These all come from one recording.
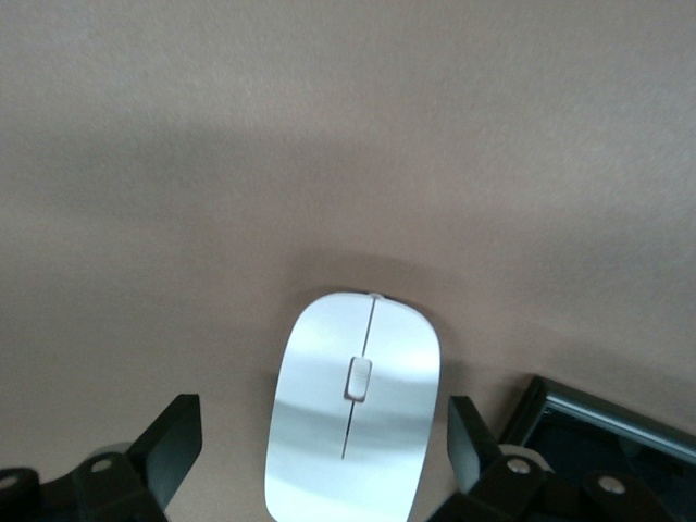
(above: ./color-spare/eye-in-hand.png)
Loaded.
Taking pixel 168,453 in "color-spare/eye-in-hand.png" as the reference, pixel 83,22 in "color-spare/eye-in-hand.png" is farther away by 2.7 centimeters.
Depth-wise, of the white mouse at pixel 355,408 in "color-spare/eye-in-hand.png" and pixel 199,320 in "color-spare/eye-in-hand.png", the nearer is the white mouse at pixel 355,408 in "color-spare/eye-in-hand.png".
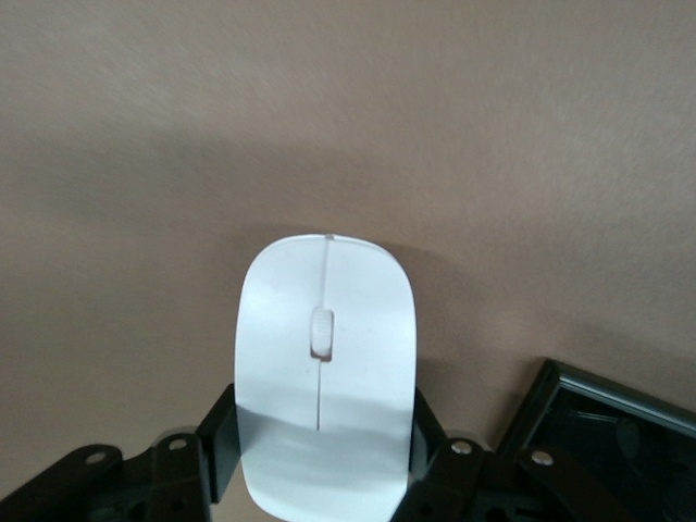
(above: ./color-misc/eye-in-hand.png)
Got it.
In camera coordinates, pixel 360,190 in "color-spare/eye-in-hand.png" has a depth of 15.0 centimeters.
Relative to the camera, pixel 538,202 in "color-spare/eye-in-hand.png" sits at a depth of 14.2 centimeters.
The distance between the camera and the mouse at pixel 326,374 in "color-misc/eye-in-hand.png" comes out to 12.2 centimeters.
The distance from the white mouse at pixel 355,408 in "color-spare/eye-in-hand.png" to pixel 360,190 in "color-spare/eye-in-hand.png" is 7.6 centimeters.
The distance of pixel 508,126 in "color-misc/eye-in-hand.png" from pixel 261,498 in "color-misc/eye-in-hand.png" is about 14.9 centimeters.
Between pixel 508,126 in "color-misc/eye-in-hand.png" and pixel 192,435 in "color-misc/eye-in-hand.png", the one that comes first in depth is pixel 192,435 in "color-misc/eye-in-hand.png".
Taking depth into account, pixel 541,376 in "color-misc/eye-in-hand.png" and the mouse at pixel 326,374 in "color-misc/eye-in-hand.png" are 8.7 centimeters apart.
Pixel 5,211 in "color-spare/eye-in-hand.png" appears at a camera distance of 17.4 centimeters.
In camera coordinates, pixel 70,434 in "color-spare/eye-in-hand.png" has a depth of 19.6 centimeters.
